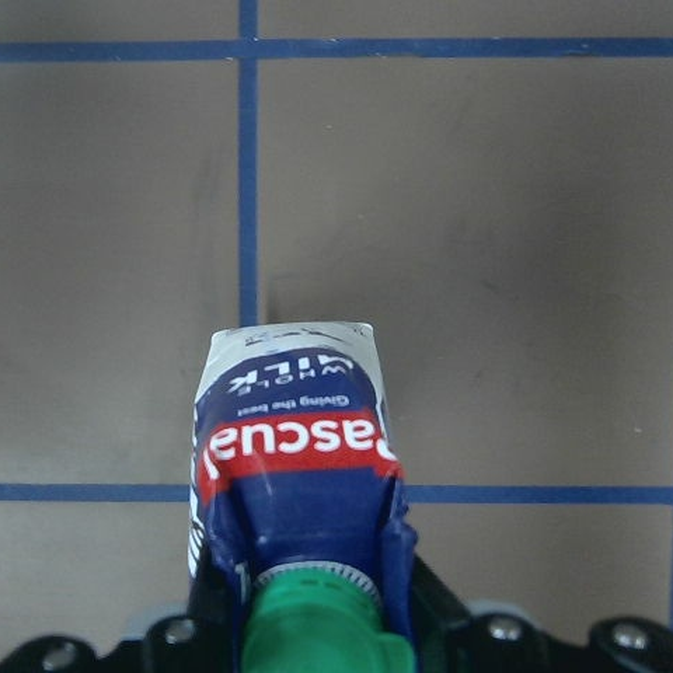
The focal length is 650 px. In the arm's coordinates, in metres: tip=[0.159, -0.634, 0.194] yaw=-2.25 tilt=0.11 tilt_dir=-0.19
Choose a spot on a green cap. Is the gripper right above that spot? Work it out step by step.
Green cap: pixel (311, 617)
Spot straight below the gripper: (306, 573)
Gap right in the image: about 0.000 m
Gap up in the image: about 0.004 m
Image right, in the arm's axes = (cos(yaw), sin(yaw)) = (cos(-2.25), sin(-2.25)) = (-0.628, -0.778)
Image up, in the arm's axes = (-sin(yaw), cos(yaw)) = (0.778, -0.628)
Move = gap right * image right + gap up * image up = 0.000 * (-0.628, -0.778) + 0.004 * (0.778, -0.628) = (0.003, -0.003) m
New position = tip + move = (0.159, -0.634) + (0.003, -0.003) = (0.162, -0.637) m
Distance to move = sqrt(0.003^2 + (-0.003)^2) = 0.004 m
Lined up (within 0.02 m)? 0.004 < 0.02, so yes
